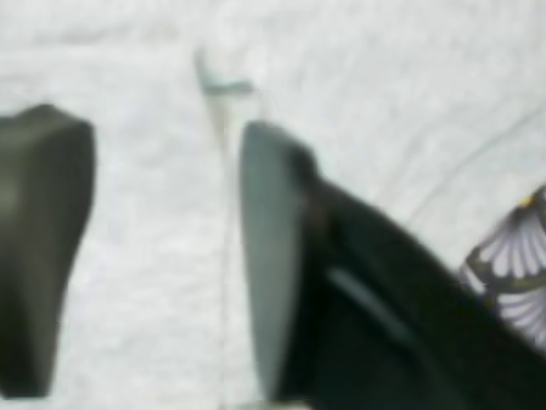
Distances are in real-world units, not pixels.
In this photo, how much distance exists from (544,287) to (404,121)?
2.67 inches

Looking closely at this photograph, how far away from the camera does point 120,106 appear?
20.1 centimetres

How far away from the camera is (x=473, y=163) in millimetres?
224

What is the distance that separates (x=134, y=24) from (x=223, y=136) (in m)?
0.044

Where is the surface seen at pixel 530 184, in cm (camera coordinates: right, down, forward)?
(7.9, -0.6, 22.8)

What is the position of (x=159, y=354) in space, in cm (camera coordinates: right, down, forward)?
(-3.4, 4.5, 19.8)

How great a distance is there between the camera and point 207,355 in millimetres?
201

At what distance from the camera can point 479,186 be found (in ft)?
0.735

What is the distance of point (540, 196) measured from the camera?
22.8 centimetres

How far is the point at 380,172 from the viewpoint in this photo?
0.217m

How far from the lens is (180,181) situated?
204 millimetres

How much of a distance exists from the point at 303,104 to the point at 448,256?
0.214 ft

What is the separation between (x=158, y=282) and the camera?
19.9 cm

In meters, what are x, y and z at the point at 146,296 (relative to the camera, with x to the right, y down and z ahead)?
(-0.039, 0.028, 0.198)

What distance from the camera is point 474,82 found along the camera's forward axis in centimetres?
22.6
